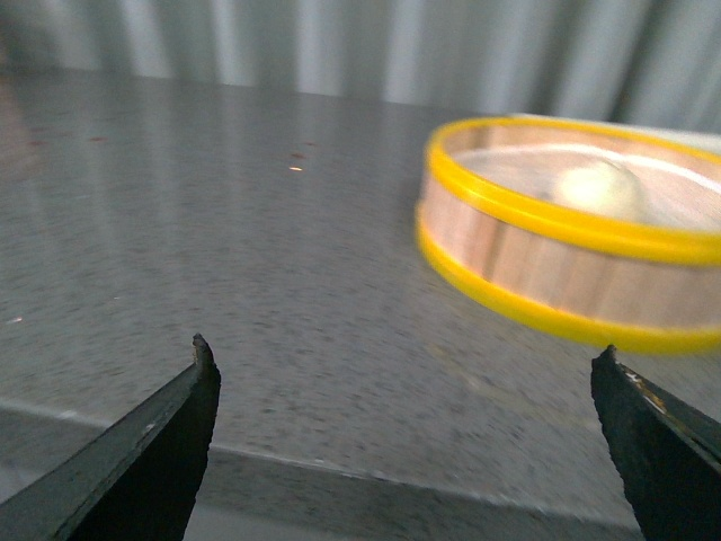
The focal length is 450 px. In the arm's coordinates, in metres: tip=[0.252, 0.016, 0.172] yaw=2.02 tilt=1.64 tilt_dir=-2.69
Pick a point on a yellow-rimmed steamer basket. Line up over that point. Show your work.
Yellow-rimmed steamer basket: at (579, 275)
Going straight down, the gripper lands: below the picture
Offset right in the picture ≈ 0.099 m
Offset up in the picture ≈ 0.111 m
Picture right, in the arm's axes = (cos(yaw), sin(yaw)) = (cos(2.02), sin(2.02)) = (-0.434, 0.901)
Picture up, in the arm's axes = (-sin(yaw), cos(yaw)) = (-0.901, -0.434)
Move = offset right · picture right + offset up · picture up = 0.099 · (-0.434, 0.901) + 0.111 · (-0.901, -0.434) = (-0.143, 0.041) m
Target = tip + move = (0.252, 0.016) + (-0.143, 0.041) = (0.109, 0.057) m
Distance to move = √((-0.143)² + 0.041²) = 0.149 m
Lined up before the move (within 0.02 m)? 0.149 ≥ 0.02, so no
